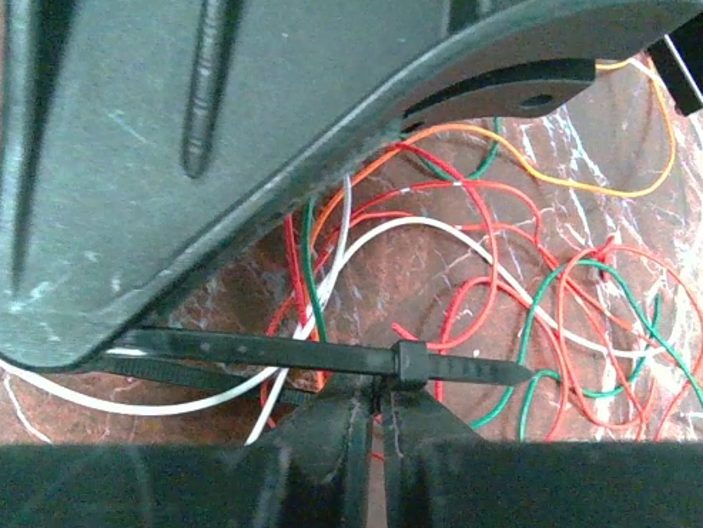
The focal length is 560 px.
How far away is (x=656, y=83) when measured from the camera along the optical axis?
0.275 m

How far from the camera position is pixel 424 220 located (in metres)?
0.184

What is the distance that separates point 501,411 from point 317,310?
0.251ft

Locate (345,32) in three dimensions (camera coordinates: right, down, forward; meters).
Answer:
(-0.001, -0.033, 0.082)

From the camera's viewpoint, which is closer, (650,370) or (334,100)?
(334,100)

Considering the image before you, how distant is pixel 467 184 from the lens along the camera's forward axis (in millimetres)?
197

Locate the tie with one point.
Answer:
(278, 351)

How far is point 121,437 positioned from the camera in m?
0.128

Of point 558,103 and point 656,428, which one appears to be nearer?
point 558,103

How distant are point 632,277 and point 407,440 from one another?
0.626ft

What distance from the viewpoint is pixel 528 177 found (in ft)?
0.702

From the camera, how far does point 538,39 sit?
0.085 metres

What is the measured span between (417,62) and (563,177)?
0.165 metres

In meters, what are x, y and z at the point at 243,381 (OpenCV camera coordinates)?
(-0.027, 0.029, 0.139)

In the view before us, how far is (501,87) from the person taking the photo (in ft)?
0.357

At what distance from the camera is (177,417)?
0.135 metres

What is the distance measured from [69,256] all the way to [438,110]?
70 millimetres

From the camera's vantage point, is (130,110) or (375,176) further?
(375,176)
